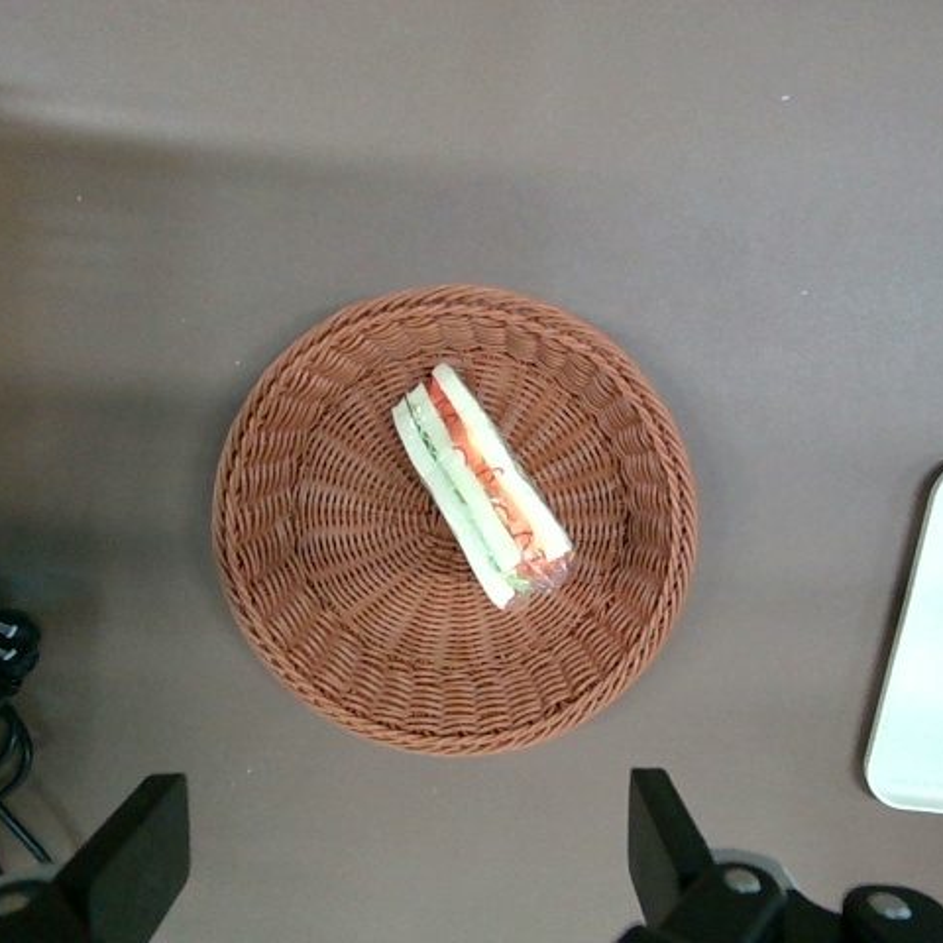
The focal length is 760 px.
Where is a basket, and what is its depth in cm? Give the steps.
Location: (360, 604)
Opposite edges: (213, 519), (696, 519)
Size in pixels = 696 − 213 = 483 px
Actual size ≈ 29.4 cm
Depth = focal length × actual size ÷ size in pixels = 760 × 29.4 ÷ 483 = 46.3 cm
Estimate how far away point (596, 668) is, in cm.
49.7
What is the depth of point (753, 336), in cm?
50.4
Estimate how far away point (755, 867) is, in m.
0.105
